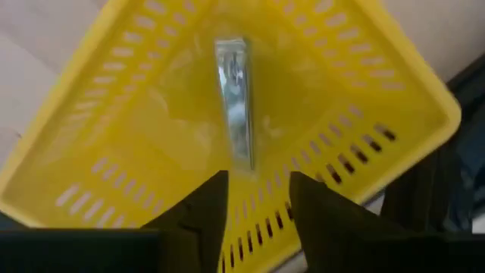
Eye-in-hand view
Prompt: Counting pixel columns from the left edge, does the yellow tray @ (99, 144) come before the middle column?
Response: yes

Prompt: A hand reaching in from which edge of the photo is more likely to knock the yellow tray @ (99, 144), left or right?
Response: left

